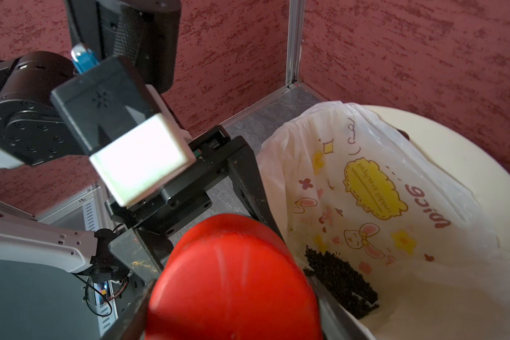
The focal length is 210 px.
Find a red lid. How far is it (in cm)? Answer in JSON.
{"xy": [233, 307], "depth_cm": 7.2}
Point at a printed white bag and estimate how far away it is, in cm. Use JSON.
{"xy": [363, 201], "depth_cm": 34.7}
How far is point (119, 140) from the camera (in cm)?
7.4
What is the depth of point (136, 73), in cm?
7.8
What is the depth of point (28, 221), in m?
0.342
